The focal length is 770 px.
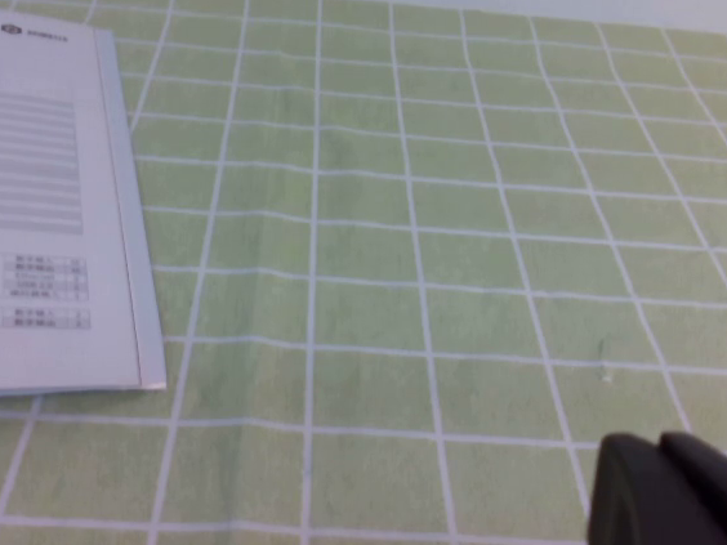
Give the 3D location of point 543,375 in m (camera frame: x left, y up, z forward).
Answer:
(-0.072, -0.042, 0.314)

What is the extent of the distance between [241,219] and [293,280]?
4.7 cm

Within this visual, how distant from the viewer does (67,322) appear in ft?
0.97

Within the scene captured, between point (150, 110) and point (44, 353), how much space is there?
0.611ft

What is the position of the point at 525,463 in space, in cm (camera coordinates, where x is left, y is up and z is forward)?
(-5.8, -6.9, 28.0)

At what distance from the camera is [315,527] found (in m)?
0.25

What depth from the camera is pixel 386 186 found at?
398 mm

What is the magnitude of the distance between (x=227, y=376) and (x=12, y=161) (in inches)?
6.25

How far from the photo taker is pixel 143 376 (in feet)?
0.93

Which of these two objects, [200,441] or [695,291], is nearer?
[200,441]

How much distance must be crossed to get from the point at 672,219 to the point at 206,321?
0.25m

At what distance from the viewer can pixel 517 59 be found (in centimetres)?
52.5

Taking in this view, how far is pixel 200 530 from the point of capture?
24.2cm

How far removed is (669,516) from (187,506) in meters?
0.19

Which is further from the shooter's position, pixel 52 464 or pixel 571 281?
pixel 571 281

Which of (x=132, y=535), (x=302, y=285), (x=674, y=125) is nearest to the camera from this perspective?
(x=132, y=535)

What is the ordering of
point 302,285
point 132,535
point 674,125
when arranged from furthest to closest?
point 674,125
point 302,285
point 132,535

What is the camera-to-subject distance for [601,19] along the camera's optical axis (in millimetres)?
586

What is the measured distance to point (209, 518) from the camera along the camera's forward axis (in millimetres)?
246

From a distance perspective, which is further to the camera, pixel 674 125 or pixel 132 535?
pixel 674 125

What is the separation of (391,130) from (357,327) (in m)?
0.16

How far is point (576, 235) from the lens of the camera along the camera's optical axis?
0.39 meters

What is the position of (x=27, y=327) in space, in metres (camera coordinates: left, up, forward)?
(0.124, -0.021, 0.285)
